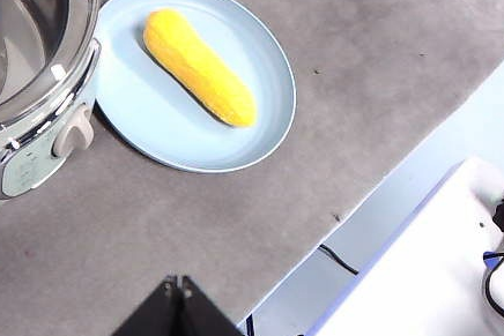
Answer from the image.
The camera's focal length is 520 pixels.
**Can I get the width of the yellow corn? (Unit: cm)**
4.0 cm

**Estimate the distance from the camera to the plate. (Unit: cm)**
46.5 cm

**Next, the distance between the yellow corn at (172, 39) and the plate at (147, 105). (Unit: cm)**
6.2 cm

